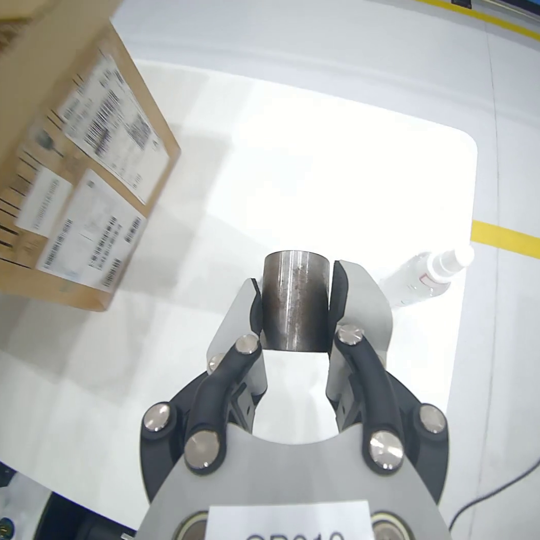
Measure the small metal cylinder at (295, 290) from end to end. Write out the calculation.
True size: about 4.2 cm
Endpoints: (294, 350), (296, 250)
Size in pixels = sqrt((296 - 294)^2 + (350 - 250)^2) = 100 px
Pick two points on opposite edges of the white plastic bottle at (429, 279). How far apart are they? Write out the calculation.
True size: about 3.7 cm
Endpoints: (421, 253), (435, 295)
Size in pixels = sqrt((435 - 421)^2 + (295 - 253)^2) = 44 px
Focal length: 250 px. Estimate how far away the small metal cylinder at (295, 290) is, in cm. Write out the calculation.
Depth = focal length * true size / size in pixels = 250 * 4.2 / 100 = 10.5 cm
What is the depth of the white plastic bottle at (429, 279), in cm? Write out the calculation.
Depth = focal length * true size / size in pixels = 250 * 3.7 / 44 = 21.0 cm
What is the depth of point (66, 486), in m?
0.24
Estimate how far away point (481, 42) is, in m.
1.36
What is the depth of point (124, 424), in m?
0.26
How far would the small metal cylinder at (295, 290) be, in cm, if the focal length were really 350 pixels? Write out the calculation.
Depth = focal length * true size / size in pixels = 350 * 4.2 / 100 = 14.7 cm
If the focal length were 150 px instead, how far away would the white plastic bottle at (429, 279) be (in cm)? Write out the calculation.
Depth = focal length * true size / size in pixels = 150 * 3.7 / 44 = 12.6 cm
